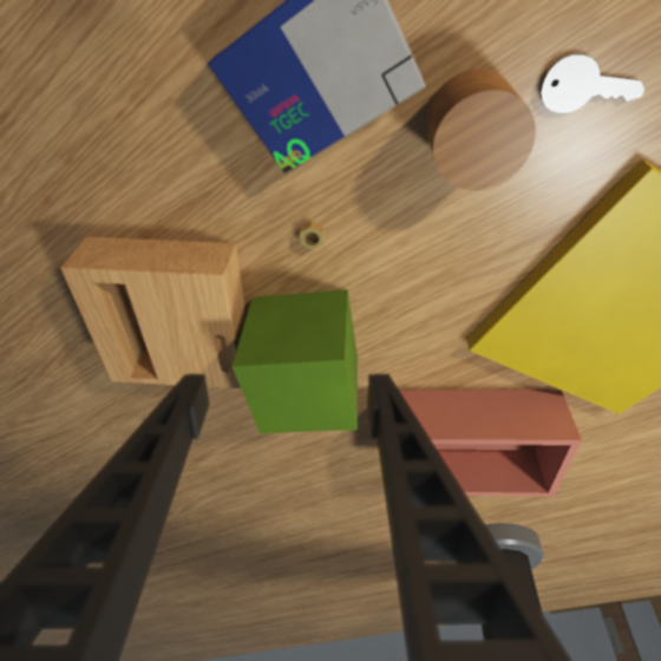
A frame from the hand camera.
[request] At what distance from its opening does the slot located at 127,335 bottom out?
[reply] 2.7cm
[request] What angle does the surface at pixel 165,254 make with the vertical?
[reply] 0°
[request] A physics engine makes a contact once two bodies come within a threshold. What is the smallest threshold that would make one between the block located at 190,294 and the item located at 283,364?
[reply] 0.6cm
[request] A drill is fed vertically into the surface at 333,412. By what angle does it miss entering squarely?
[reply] 0°
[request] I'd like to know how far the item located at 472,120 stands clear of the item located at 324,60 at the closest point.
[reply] 1.0cm
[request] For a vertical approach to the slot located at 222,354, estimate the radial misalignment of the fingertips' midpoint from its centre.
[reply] 11.9cm
